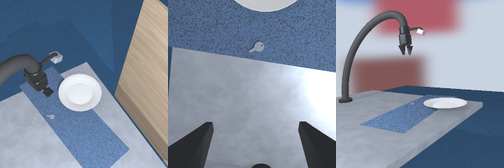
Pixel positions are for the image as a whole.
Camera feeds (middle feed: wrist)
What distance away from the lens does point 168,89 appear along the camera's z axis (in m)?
1.347

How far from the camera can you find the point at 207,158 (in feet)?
1.913

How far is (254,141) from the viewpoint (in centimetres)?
53.7

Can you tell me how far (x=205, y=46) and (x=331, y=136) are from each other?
0.513m

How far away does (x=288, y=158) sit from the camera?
1.864ft

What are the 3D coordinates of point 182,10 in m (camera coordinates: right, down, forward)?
(-0.170, -0.181, 0.367)

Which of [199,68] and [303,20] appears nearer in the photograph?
[303,20]

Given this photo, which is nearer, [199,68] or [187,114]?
[199,68]

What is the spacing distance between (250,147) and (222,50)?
0.369 meters

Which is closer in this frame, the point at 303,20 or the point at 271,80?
the point at 303,20

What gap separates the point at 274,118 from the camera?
19.35 inches

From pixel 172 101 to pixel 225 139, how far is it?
8.79 inches

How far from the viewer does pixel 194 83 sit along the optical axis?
1.473ft

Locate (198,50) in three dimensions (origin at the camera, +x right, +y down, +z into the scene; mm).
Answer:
(-146, -91, 407)

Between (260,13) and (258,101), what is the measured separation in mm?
252

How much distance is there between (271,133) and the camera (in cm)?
52.0

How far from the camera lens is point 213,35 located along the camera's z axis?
389 mm
